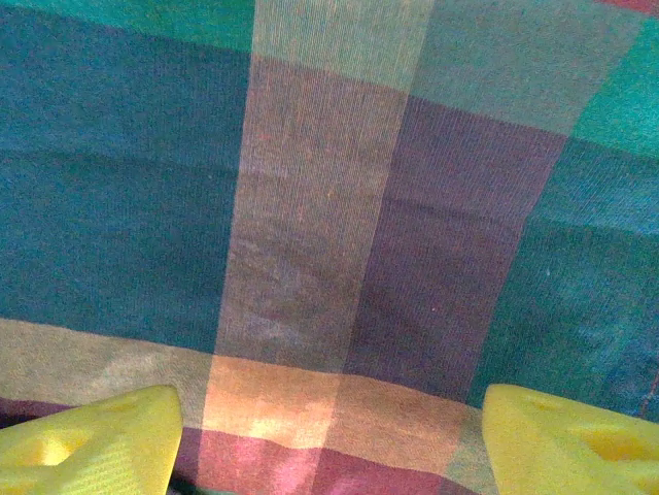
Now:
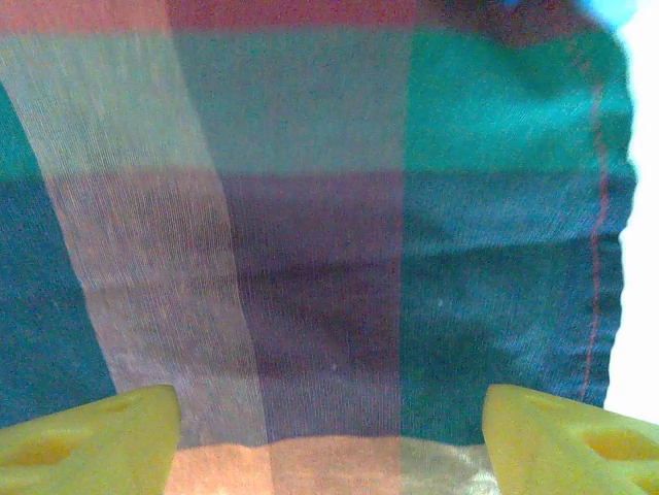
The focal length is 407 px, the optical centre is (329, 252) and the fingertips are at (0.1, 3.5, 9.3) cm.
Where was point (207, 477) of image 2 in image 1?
[272, 395]
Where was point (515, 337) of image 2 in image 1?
[600, 328]
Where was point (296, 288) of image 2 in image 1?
[428, 223]
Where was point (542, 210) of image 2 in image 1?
out of view
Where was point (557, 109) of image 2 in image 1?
out of view
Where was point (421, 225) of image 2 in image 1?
[558, 192]
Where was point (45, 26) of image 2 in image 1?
out of view
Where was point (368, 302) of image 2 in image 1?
[483, 256]
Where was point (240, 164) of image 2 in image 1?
[434, 94]
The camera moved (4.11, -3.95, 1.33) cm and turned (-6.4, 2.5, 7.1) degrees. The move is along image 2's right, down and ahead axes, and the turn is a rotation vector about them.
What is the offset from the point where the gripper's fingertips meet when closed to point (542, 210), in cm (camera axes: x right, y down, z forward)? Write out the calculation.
In image 1: out of view, so can't triangulate
Depth ~ 12.5 cm
Right of the camera = (x - centre x) * depth / focal length = (542 - 329) * 12.5 / 407 = 6.5 cm
Down from the camera = (y - centre y) * depth / focal length = (210 - 252) * 12.5 / 407 = -1.3 cm
Offset = (right, down, depth) - fingertips = (6.5, -1.3, 12.5) - (0.1, 3.5, 9.3) = (6.4, -4.8, 3.2) cm
Would closing now pinch that exact spot? no
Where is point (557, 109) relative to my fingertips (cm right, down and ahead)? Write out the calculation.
In image 1: out of view, so can't triangulate
Depth ~ 11.5 cm
Right of the camera = (x - centre x) * depth / focal length = (557 - 329) * 11.5 / 407 = 6.4 cm
Down from the camera = (y - centre y) * depth / focal length = (109 - 252) * 11.5 / 407 = -4.0 cm
Offset = (right, down, depth) - fingertips = (6.4, -4.0, 11.5) - (0.1, 3.5, 9.3) = (6.3, -7.5, 2.2) cm
Would closing now pinch that exact spot? no
